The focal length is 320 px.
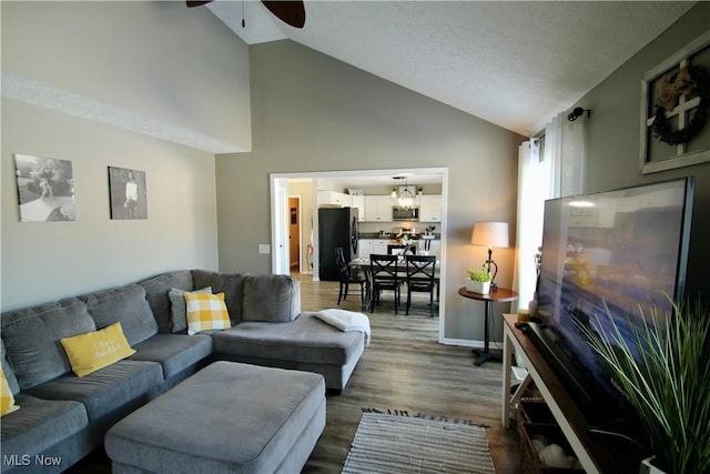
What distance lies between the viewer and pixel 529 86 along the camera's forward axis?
2.46m

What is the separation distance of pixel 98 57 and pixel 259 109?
6.63ft

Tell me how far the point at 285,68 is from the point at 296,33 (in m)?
0.49

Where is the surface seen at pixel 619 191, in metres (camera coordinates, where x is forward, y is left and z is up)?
(1.33, -1.09, 0.19)

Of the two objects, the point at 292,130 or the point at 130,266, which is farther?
the point at 292,130

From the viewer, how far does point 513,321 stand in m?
2.42

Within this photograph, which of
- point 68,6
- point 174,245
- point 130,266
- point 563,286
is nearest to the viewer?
point 563,286

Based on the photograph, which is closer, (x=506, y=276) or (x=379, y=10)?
(x=379, y=10)

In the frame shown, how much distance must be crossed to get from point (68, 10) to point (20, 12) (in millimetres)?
309

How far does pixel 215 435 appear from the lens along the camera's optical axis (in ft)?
5.14

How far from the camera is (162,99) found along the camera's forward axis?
9.62 ft

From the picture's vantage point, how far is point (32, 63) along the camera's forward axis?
2.00 metres

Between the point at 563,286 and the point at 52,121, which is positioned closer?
the point at 563,286

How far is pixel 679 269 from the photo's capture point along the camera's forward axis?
1.00 m

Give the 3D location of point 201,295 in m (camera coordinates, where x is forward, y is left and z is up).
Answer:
(3.20, 1.53, -0.58)

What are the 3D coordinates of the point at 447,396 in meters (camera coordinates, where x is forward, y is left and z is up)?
(2.77, -0.80, -1.37)

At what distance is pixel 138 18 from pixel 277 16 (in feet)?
4.57

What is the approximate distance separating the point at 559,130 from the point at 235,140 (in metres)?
3.45

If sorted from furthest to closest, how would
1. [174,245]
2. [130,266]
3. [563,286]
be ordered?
1. [174,245]
2. [130,266]
3. [563,286]

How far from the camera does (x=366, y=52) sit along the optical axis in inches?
127

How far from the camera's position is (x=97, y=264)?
289 centimetres

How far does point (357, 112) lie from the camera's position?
13.0ft

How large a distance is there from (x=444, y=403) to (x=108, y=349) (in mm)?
2641
